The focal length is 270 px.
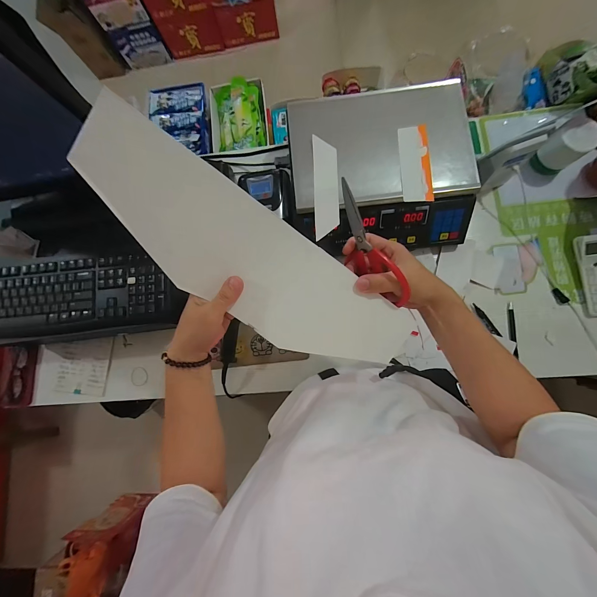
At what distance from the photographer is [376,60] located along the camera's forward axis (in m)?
1.606

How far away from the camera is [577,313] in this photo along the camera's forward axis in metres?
0.543

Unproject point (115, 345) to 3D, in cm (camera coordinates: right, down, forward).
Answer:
(-43.4, 11.2, 63.6)

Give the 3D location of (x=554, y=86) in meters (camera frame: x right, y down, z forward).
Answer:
(0.603, -0.500, 0.632)

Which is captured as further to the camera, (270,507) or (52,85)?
(52,85)

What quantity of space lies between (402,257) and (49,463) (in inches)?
83.76

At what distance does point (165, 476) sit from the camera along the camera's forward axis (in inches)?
12.31

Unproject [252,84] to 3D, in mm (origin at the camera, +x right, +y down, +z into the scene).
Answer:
(-132, -608, 760)

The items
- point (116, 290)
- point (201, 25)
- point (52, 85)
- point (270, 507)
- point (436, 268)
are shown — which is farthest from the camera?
point (201, 25)

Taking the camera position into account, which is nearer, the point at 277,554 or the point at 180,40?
the point at 277,554

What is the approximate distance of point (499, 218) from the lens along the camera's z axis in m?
0.586

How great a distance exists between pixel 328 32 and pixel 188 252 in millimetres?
2069

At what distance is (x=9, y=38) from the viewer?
11.23 inches

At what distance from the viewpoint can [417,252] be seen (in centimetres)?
59.9

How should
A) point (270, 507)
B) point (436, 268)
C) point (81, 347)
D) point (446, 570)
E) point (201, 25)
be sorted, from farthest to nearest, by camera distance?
point (201, 25) → point (81, 347) → point (436, 268) → point (270, 507) → point (446, 570)

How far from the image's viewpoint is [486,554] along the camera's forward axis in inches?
6.02

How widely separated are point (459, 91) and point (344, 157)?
0.234m

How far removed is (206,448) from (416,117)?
0.651 m

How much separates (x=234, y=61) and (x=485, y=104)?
115.8 centimetres

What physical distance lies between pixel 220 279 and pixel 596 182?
785 millimetres

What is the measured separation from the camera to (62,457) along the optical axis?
1488mm

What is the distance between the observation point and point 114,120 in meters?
0.217

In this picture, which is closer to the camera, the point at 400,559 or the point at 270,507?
the point at 400,559
